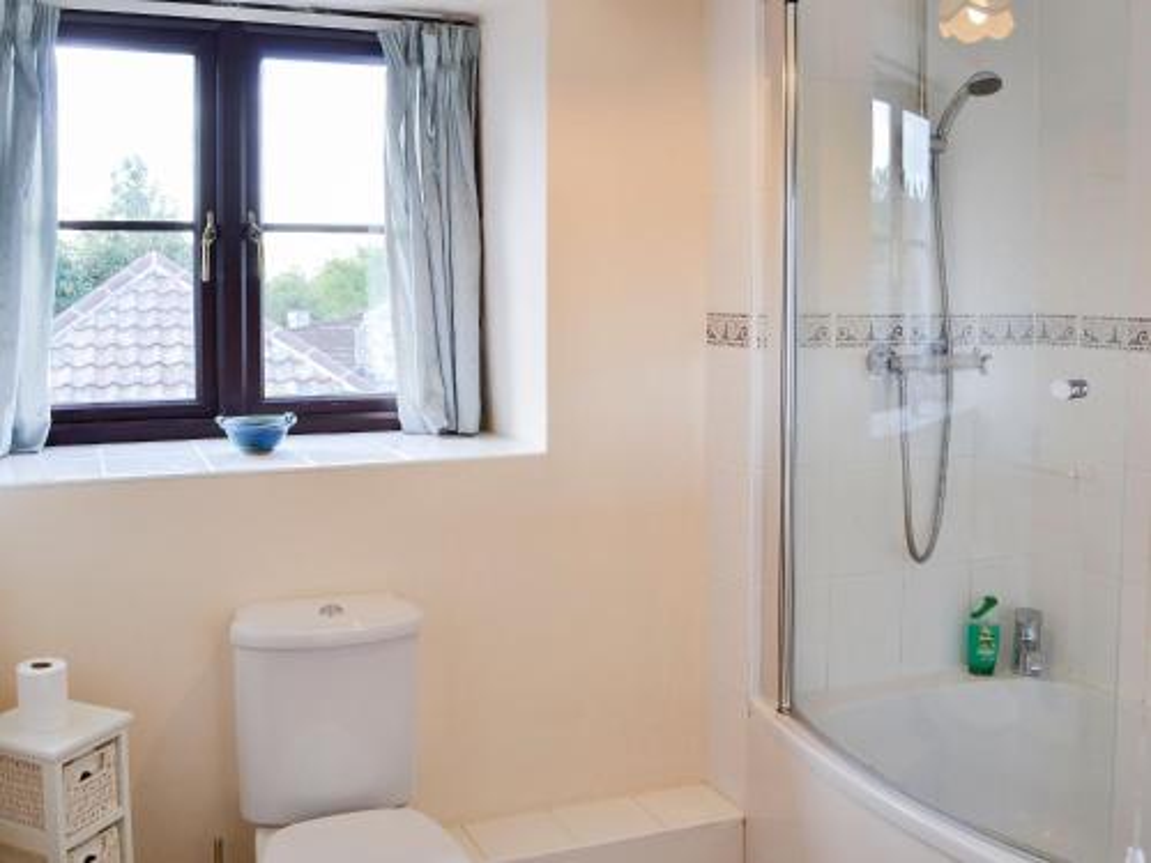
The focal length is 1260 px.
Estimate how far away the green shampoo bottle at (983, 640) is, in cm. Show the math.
Edge pixels: (986, 594), (986, 676)
Physical span ≈ 18.1 cm
Span in the image = 676 - 594 = 82 px
Depth = focal length × physical span / span in the image = 1260 × 18.1 / 82 = 278.1 cm
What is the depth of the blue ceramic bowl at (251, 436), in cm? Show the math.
Edge pixels: (217, 423), (297, 418)
Physical span ≈ 17.6 cm
Span in the image = √((297 - 217)² + (423 - 418)²) = 80 px
Depth = focal length × physical span / span in the image = 1260 × 17.6 / 80 = 277.2 cm
